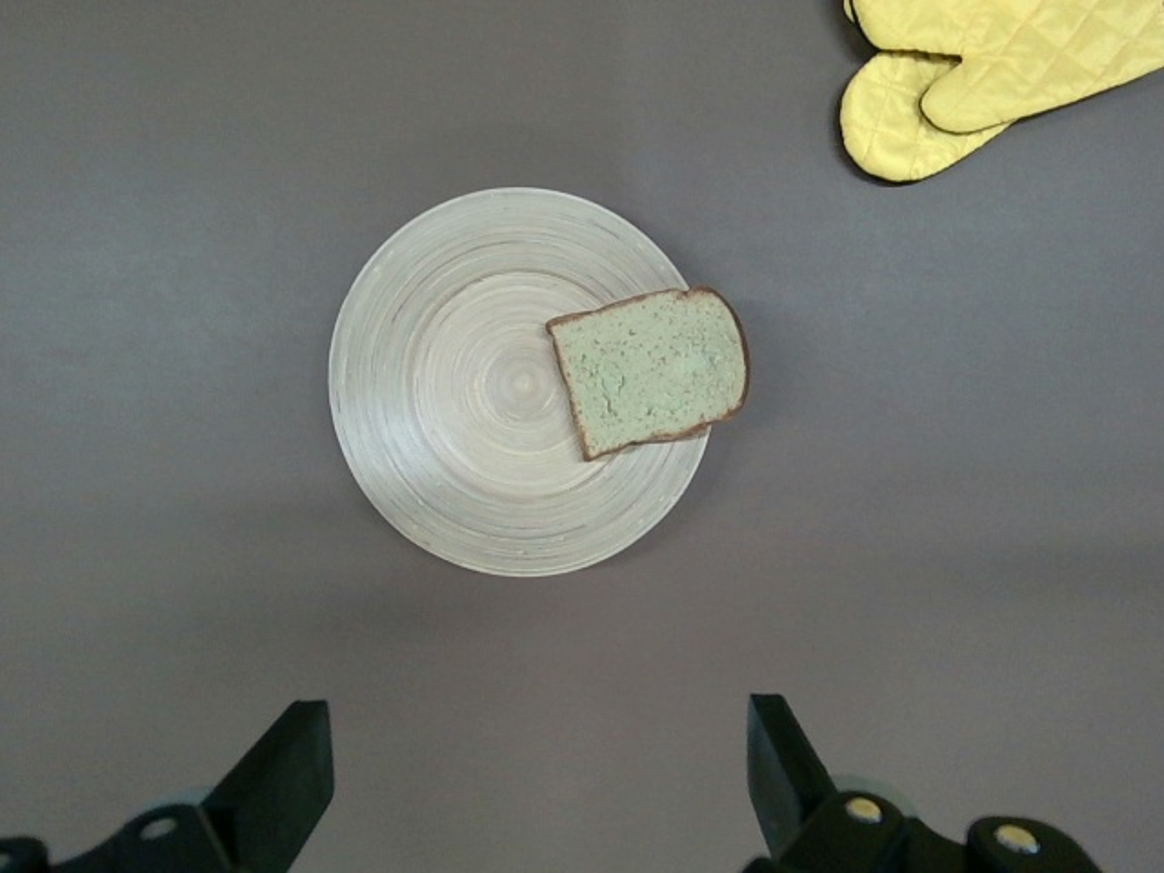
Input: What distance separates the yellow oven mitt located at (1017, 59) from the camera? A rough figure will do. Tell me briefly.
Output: 20 inches or so.
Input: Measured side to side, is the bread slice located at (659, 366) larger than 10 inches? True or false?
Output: false
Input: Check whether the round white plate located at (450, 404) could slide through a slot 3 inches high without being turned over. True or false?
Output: true
